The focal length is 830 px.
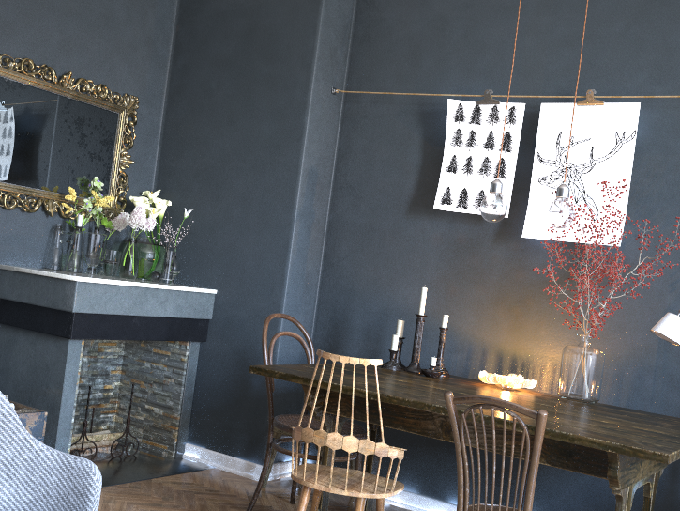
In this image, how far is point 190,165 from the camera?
4.92m

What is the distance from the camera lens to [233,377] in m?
4.59

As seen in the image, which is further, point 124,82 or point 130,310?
point 124,82

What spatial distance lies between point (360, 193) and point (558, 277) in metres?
1.39

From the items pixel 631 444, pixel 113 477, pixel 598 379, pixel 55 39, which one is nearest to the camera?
pixel 631 444

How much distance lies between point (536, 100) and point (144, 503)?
8.72 ft

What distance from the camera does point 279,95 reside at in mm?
4603

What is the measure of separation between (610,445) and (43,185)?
3.16 metres

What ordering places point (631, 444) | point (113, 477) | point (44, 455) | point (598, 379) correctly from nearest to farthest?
point (44, 455) < point (631, 444) < point (598, 379) < point (113, 477)

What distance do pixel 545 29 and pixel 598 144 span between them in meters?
0.69

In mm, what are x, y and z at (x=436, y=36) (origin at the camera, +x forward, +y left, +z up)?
(4449, -509, 1156)

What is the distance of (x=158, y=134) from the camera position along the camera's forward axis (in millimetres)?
5062

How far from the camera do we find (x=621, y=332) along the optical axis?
3.78 meters

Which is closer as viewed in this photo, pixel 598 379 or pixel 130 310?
pixel 598 379

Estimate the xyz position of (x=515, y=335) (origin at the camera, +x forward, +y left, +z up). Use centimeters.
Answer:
(405, -85, -39)

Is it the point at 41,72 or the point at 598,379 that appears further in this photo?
the point at 41,72

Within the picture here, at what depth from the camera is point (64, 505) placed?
205 centimetres

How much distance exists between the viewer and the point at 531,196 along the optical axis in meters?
3.98

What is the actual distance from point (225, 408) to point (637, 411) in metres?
2.18

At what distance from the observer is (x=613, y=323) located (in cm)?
381

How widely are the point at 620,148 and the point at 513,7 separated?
0.96m

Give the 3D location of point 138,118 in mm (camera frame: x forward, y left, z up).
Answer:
(4922, 1196, 808)

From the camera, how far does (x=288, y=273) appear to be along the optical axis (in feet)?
14.6
